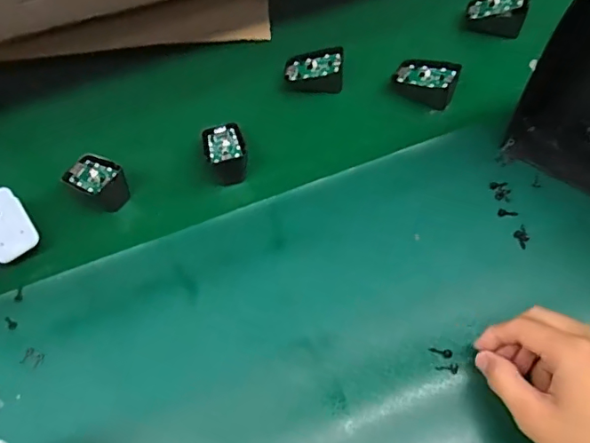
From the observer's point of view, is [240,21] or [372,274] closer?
[372,274]

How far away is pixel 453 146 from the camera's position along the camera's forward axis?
0.527 m

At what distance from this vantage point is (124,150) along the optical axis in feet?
1.873

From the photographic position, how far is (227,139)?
52.7 cm

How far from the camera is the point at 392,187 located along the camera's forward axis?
50.6cm

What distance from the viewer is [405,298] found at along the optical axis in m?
0.454

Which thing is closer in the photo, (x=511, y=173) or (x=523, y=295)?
(x=523, y=295)

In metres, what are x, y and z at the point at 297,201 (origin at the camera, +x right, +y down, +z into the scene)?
(0.002, -0.019, 0.502)

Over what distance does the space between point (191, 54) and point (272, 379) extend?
419 millimetres

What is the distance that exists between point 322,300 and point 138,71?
0.382 meters

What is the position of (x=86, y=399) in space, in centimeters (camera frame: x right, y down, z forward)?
(-17.2, 14.7, 41.8)

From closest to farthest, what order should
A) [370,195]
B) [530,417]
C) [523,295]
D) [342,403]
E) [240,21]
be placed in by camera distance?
[530,417] < [342,403] < [523,295] < [370,195] < [240,21]

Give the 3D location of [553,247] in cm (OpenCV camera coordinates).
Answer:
(23.2, 2.3, 47.1)

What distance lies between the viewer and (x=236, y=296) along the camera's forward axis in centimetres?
45.9

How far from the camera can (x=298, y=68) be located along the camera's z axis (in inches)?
22.85

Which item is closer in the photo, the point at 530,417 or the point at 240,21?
the point at 530,417

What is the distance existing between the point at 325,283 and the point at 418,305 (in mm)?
83

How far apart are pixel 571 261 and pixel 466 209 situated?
0.324 feet

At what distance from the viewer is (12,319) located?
17.76 inches

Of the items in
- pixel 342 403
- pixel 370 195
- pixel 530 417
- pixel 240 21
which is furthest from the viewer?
pixel 240 21

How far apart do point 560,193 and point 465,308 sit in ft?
0.532

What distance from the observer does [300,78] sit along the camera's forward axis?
57.3cm

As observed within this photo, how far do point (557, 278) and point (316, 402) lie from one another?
236mm
